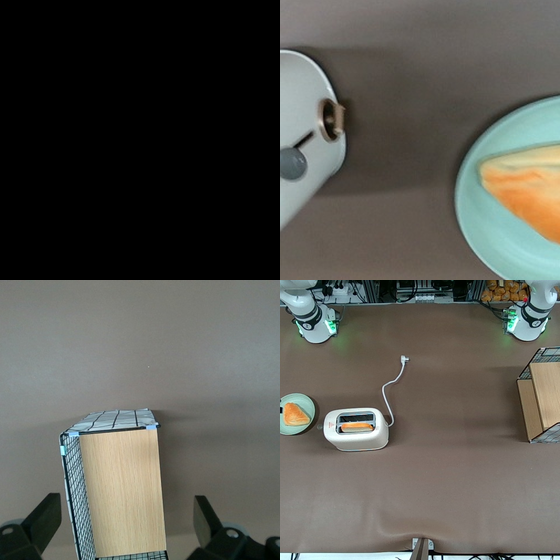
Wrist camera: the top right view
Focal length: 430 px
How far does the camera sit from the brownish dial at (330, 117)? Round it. Approx. 37 cm
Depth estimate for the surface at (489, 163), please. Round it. Approx. 39 cm
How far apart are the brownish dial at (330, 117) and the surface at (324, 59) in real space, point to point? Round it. Approx. 6 cm
